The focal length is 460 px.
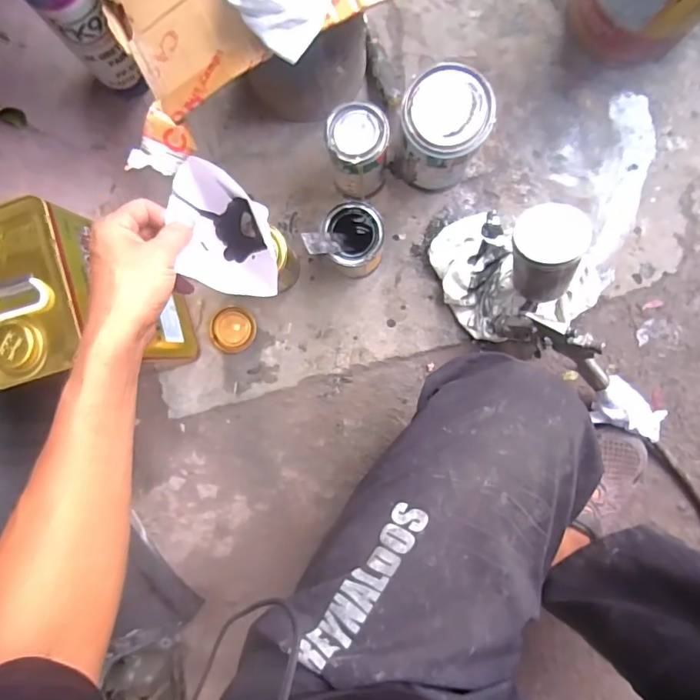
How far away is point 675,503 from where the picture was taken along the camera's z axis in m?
0.664

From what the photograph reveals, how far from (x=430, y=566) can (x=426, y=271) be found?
0.395 meters

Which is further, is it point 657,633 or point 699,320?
point 699,320

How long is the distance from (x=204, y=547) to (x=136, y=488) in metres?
0.136

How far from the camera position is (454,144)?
0.518 meters

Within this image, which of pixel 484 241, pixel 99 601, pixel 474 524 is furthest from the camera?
pixel 484 241

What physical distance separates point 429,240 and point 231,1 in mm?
358

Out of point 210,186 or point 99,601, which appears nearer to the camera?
point 99,601

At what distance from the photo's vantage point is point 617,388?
0.603m

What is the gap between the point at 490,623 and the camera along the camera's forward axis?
398mm

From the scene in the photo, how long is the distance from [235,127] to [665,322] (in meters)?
0.661

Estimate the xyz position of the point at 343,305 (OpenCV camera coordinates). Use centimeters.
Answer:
(-0.9, -6.3, 65.8)

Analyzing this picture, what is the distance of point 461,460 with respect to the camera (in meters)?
0.423

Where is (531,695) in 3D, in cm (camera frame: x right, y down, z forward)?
(27.0, 51.6, 68.7)

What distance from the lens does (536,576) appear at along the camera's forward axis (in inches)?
17.09

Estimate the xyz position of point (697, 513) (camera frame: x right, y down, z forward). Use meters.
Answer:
(0.498, 0.235, 0.661)

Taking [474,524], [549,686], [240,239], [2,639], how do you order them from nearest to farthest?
1. [2,639]
2. [474,524]
3. [240,239]
4. [549,686]

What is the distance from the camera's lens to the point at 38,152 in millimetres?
673

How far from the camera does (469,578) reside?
1.315 feet

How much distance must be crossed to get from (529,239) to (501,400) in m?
0.193

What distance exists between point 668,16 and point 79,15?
0.676 m

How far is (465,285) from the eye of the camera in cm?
62.6
